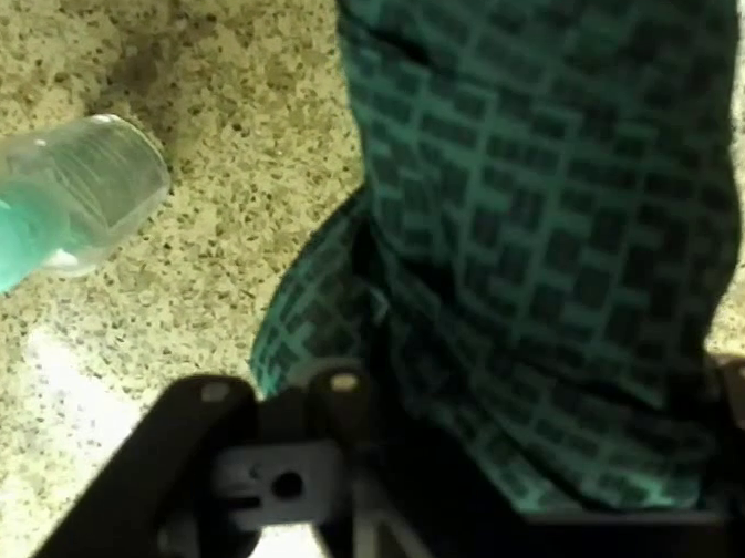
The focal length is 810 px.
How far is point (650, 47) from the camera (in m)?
0.12
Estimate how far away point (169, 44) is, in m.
0.27
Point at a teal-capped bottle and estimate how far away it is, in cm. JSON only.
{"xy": [66, 184], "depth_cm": 20.3}
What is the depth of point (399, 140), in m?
0.13
